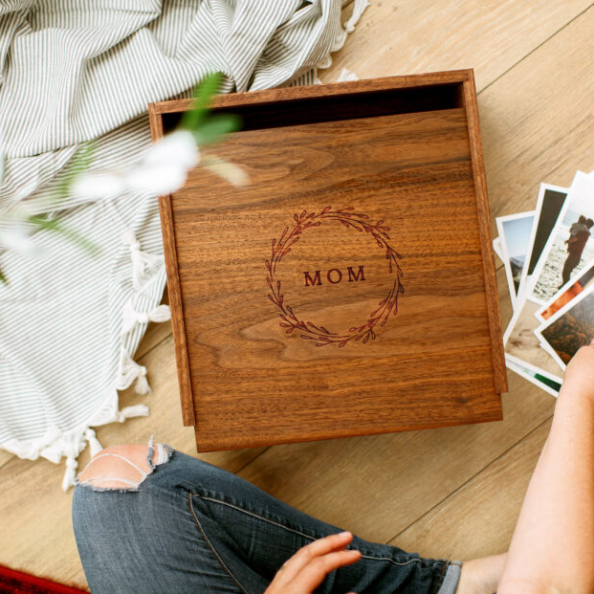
Across, is the wooden box near (x=335, y=267) bigger than 20 centimetres? Yes or no?
=> Yes
Where along the depth axis is the wooden box near (x=335, y=267), counting from the camera in centimetres? No need to be exact. Tell me briefly.
=> It's 78 centimetres away.
